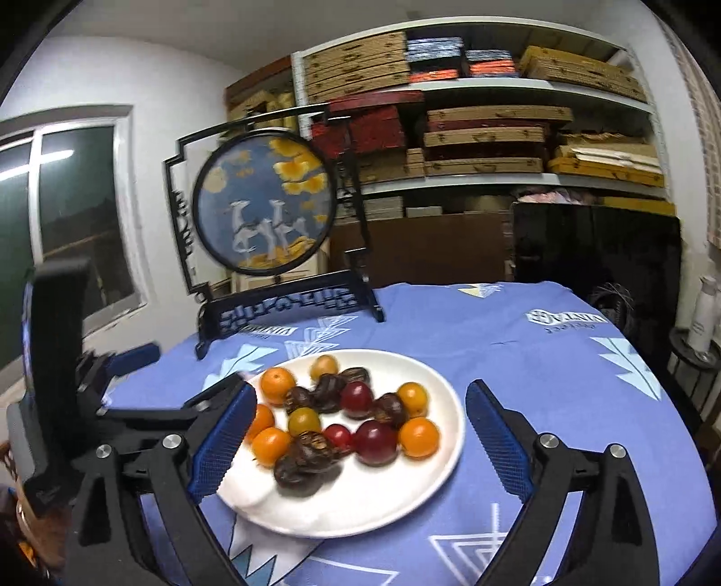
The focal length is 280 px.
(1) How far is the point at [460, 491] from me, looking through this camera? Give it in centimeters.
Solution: 17.8cm
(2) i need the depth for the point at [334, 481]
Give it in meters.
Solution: 0.204m
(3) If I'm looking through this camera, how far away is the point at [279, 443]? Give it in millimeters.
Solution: 219mm
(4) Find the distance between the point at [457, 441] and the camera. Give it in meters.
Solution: 0.196m
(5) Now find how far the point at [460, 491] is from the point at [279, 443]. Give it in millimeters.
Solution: 161mm
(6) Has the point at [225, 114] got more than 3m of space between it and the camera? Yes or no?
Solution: no
